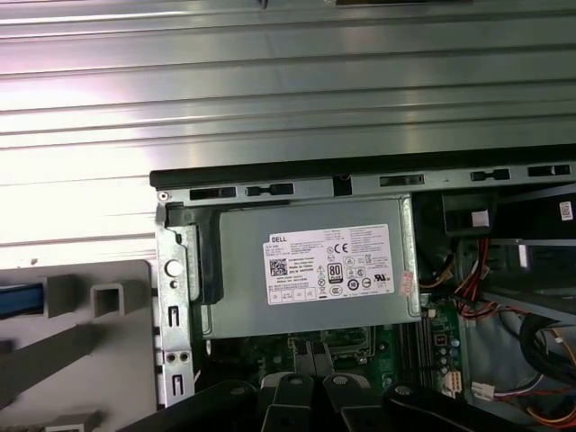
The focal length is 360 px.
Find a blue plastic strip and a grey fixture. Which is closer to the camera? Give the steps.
Blue plastic strip: at (18, 301), depth ≈ 29.7 cm
Grey fixture: at (91, 346), depth ≈ 35.8 cm
Depths: 29.7 < 35.8
Answer: blue plastic strip
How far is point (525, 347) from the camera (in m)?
0.324
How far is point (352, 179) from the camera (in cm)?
21.0
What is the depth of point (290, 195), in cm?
20.9
